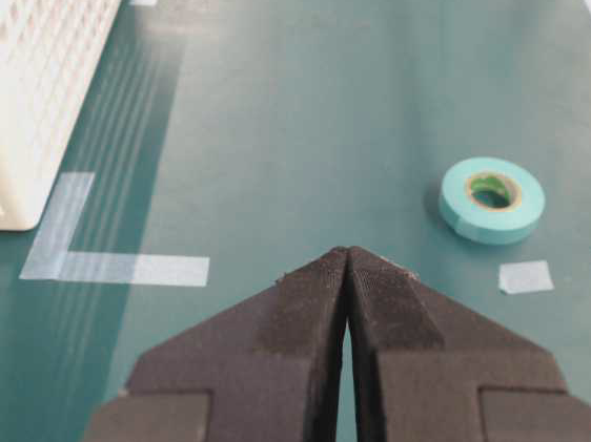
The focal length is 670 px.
the tape seen at 491,201 est. width (millimeters) ... 55
range the tape seen at 491,201 to the white basket seen at 53,33 (millimeters) ... 246
the white basket range from camera (millimeters) ... 337
